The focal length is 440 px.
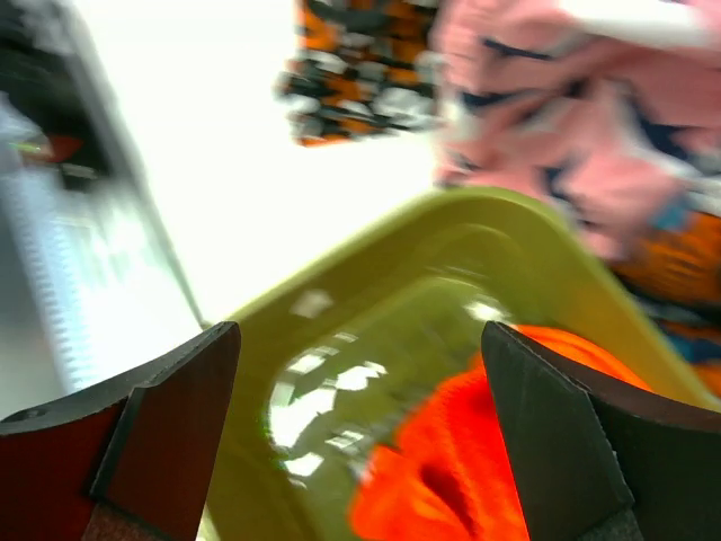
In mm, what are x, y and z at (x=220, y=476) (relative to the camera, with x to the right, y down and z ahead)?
(-88, 122, 265)

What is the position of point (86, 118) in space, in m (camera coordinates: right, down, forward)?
(-0.323, -0.181, 0.506)

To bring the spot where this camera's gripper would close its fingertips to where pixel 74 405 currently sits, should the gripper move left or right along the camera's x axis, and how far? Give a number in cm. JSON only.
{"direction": "left", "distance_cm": 5.2}

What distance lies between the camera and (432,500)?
28.9cm

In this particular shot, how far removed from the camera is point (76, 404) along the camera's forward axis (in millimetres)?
81

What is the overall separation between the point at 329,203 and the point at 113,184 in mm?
252

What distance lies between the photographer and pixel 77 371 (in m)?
0.439

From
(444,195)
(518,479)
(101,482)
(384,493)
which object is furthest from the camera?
(384,493)

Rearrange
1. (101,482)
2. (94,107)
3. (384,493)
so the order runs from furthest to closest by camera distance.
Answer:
1. (94,107)
2. (384,493)
3. (101,482)

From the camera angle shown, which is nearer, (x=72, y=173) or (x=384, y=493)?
(x=384, y=493)

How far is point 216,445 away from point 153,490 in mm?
38

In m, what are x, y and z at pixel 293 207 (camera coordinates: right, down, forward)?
(-0.076, -0.072, 0.472)

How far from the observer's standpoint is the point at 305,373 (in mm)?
396

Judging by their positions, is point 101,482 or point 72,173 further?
point 72,173

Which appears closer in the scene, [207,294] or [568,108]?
[568,108]

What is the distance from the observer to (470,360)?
0.389 meters

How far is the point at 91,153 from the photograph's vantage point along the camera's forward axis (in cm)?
50.9

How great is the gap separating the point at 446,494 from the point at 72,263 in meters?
0.444

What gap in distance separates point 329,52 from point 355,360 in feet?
1.047

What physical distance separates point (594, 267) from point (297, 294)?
17.3 centimetres

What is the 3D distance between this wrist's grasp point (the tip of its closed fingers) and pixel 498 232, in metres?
0.194

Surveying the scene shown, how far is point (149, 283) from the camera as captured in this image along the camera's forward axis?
460mm

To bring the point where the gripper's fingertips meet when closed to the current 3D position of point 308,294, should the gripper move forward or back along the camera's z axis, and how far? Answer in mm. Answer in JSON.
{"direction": "forward", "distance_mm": 136}

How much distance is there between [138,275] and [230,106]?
0.222 metres

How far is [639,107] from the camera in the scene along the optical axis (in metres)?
0.314

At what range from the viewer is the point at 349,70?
1.542ft

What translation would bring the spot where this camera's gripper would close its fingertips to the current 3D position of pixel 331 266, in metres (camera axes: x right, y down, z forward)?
(-0.018, -0.025, 0.121)
